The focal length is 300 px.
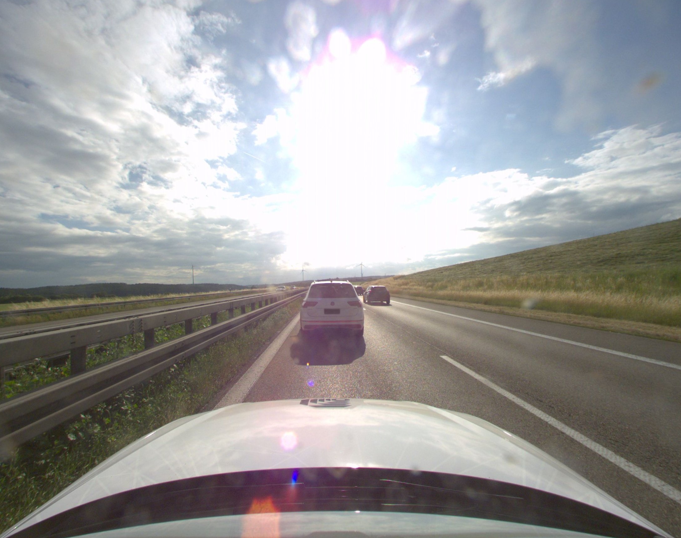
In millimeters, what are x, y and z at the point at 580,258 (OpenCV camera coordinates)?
(39069, -1575, 52877)

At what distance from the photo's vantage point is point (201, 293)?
39743 millimetres

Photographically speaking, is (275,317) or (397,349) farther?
(275,317)

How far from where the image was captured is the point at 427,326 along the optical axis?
35.5 ft

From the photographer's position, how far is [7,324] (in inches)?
550

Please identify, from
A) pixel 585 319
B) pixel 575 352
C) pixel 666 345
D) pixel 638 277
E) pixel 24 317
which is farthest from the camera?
pixel 638 277

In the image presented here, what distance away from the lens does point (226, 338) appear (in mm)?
6937

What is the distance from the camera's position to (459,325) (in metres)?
11.3

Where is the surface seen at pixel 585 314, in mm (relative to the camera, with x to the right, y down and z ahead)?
(11370, 2156, 14970)

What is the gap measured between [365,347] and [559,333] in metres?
6.37

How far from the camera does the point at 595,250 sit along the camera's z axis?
61653mm

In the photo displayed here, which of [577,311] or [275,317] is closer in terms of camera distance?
[275,317]

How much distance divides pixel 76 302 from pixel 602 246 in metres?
85.8

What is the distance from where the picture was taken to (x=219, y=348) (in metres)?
5.52

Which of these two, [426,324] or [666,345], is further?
[426,324]

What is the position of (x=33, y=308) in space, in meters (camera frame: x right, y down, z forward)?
(-17.84, 2.26, 16.35)

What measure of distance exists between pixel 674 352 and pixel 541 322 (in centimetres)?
546

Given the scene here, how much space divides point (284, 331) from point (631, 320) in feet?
45.4

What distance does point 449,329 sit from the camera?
9.88 metres

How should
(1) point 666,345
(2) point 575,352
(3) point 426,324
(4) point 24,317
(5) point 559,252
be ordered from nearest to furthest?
(2) point 575,352 < (1) point 666,345 < (3) point 426,324 < (4) point 24,317 < (5) point 559,252

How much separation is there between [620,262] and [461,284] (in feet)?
61.4

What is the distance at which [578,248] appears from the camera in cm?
7508

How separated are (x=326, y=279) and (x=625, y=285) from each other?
89.2 ft
